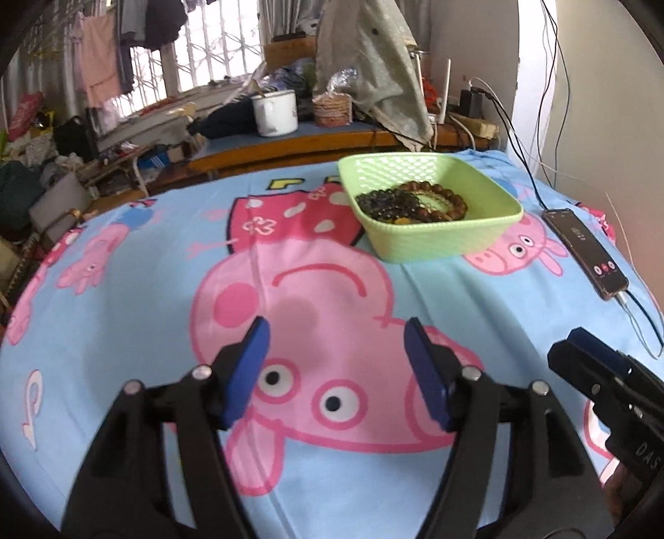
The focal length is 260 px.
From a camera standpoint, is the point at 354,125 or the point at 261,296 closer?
the point at 261,296

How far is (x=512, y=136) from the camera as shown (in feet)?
1.380

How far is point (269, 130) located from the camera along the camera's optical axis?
43.9cm

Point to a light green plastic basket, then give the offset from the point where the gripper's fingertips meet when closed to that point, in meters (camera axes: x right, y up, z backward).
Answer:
(440, 239), offset (0.086, 0.054, -0.067)

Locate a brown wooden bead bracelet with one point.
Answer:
(446, 197)

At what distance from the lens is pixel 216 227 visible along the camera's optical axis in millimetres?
292

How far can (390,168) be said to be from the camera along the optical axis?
0.313 metres

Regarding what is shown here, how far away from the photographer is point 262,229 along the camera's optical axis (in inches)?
10.99

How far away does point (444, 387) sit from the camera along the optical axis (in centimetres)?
6.8

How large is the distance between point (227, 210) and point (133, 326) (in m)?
0.199

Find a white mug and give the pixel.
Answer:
(276,112)

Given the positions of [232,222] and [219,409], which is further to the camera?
[232,222]

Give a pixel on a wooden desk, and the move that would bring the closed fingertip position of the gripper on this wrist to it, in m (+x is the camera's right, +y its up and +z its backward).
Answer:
[291,145], offset (-0.085, 0.255, -0.313)

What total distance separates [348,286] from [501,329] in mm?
132

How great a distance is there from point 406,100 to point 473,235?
13.69 inches

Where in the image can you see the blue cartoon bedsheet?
[125,332]

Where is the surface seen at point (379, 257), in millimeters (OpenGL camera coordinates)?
(39, 4, -235)

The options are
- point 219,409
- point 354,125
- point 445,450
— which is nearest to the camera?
point 219,409

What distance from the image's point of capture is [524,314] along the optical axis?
0.173 m

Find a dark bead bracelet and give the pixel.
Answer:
[384, 203]

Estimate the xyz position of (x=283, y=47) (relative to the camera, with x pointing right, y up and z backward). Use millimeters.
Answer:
(-290, 1169, -1008)

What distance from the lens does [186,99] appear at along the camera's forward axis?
1.271 m

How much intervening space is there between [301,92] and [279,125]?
0.628 meters
